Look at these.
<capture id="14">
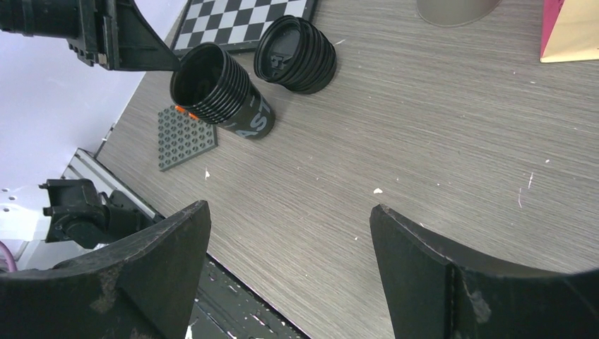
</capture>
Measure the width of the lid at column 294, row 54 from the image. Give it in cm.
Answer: 11.6 centimeters
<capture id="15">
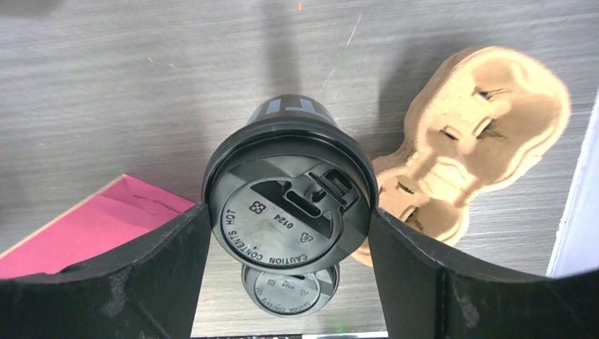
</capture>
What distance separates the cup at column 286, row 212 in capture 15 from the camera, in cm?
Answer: 14.1 centimeters
